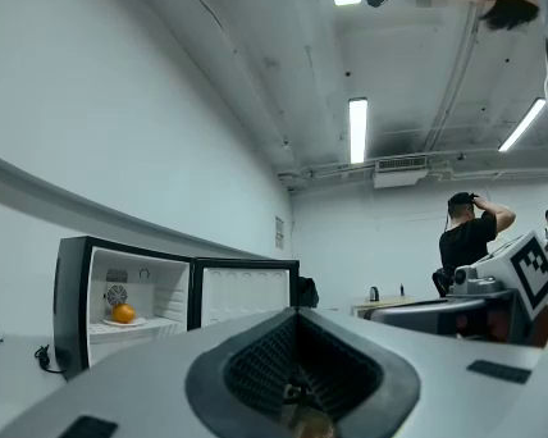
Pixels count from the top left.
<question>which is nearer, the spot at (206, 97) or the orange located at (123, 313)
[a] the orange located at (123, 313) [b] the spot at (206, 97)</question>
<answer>[a] the orange located at (123, 313)</answer>
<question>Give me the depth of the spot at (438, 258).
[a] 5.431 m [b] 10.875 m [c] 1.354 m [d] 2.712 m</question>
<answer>[d] 2.712 m</answer>
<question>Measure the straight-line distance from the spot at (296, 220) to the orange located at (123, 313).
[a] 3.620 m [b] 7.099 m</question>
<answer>[a] 3.620 m</answer>
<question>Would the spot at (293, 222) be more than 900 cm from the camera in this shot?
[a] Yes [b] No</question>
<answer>[b] No</answer>
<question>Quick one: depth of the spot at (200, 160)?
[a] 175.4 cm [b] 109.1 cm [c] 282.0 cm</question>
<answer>[a] 175.4 cm</answer>
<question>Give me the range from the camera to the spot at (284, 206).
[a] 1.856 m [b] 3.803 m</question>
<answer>[b] 3.803 m</answer>
